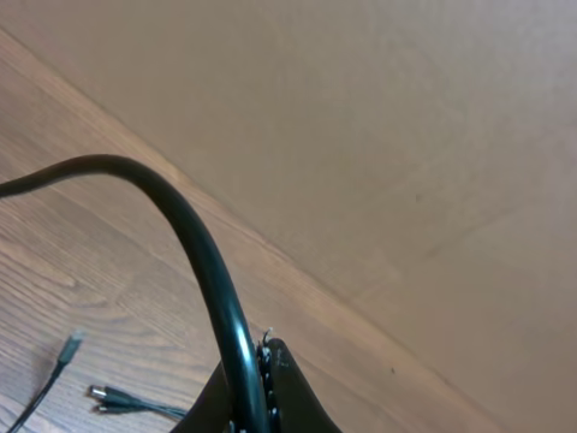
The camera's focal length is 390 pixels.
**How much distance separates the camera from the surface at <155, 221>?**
about 516 millimeters

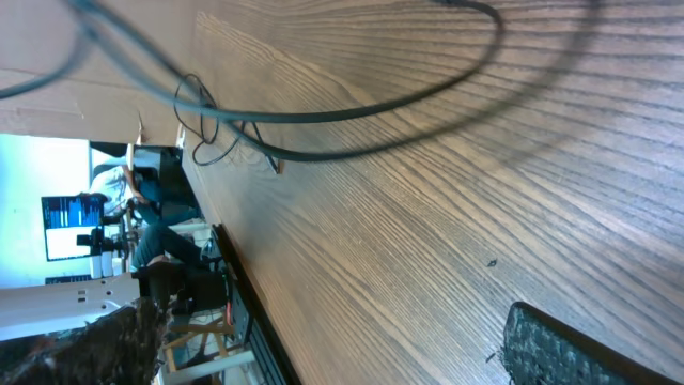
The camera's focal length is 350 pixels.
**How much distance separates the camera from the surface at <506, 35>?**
about 218 millimeters

